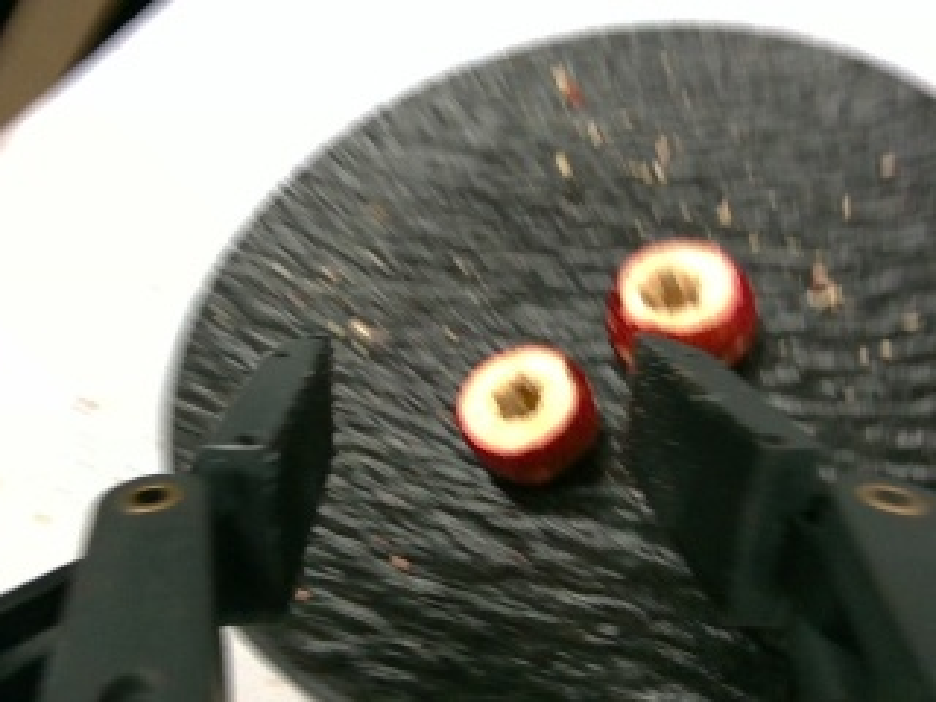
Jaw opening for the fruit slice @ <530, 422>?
2.8 cm.
